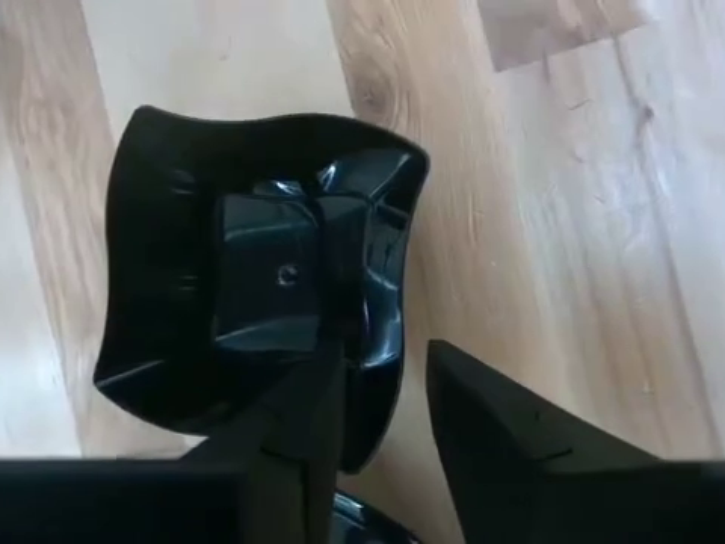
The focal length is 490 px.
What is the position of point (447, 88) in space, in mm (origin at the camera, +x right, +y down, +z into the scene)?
(25, -54, 146)

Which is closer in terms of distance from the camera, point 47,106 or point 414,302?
point 414,302

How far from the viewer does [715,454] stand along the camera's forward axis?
0.136 meters

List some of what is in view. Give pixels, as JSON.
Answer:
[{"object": "wavy-edged square plate", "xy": [249, 272]}]

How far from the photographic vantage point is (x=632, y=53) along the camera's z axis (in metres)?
0.135

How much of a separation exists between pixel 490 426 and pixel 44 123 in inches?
7.39

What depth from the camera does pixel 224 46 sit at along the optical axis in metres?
0.160

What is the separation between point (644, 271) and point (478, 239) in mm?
45

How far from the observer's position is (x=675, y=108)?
0.439 ft

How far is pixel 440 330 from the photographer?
0.150 m

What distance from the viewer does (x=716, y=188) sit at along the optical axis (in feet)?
0.435

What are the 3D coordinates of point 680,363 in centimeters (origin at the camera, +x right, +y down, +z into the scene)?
(8.5, 2.5, 13.6)

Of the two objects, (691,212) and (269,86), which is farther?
(269,86)

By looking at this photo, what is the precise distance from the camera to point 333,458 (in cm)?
8.3

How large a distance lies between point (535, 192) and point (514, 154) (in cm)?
1.2

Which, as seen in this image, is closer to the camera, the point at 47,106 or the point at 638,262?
the point at 638,262

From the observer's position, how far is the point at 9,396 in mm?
186

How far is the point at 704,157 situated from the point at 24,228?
0.731ft
